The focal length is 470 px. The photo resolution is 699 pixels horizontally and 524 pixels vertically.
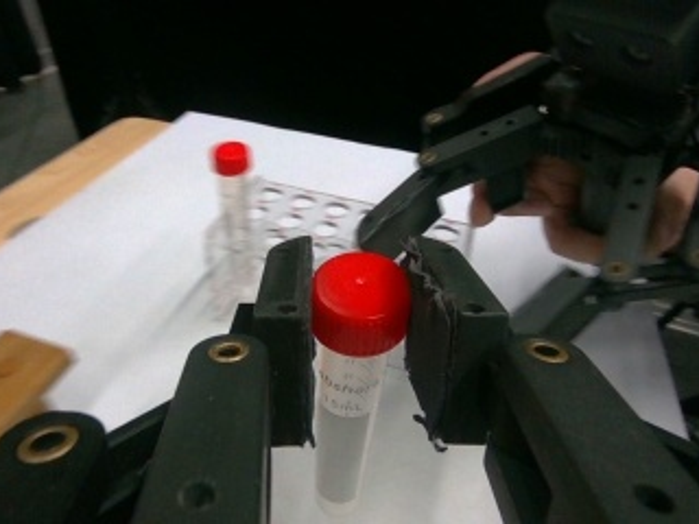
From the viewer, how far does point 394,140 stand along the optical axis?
1.067 meters

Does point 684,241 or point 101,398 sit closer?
point 684,241

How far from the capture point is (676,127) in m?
0.168

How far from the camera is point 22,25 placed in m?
2.001

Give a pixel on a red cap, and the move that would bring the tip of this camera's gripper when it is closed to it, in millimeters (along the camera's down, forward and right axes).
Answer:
(361,302), offset (1, -22, 0)

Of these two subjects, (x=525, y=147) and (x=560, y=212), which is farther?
(x=560, y=212)

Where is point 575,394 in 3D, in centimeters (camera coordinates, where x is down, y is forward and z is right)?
(1.7, 6.3, 2.9)

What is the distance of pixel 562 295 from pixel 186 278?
0.913 feet

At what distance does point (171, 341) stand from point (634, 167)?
269mm

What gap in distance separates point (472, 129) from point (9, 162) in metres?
1.888

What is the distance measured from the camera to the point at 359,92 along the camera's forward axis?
103.4 cm

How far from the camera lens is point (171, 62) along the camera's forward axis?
1250 millimetres

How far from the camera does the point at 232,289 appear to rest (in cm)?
30.5

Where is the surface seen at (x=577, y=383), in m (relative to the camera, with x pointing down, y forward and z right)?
(0.016, 0.065, 0.030)

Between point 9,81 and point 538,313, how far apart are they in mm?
2607

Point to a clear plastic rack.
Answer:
(309,210)

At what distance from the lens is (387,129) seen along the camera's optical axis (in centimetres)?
105.6

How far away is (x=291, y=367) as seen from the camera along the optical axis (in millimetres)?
77
